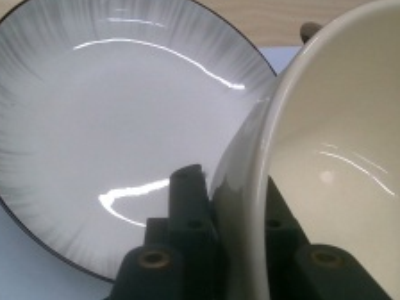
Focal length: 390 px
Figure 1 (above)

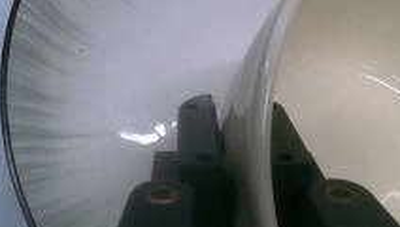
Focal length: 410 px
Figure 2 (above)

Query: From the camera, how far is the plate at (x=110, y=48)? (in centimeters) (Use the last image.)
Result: 12.8 centimeters
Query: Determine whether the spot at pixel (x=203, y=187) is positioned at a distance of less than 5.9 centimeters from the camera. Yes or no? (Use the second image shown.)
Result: no
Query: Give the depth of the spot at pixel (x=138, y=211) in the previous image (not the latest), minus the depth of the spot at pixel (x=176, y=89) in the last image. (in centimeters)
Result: 6.3 centimeters
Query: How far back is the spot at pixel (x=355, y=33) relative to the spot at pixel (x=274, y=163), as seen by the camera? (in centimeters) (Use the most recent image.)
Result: 4.6 centimeters
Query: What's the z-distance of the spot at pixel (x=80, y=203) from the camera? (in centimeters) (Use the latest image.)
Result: 11.0 centimeters
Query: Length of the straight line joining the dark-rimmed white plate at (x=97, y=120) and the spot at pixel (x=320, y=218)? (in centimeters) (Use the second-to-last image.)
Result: 13.0 centimeters
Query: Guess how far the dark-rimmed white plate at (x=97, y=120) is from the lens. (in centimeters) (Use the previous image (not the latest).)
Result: 21.2 centimeters
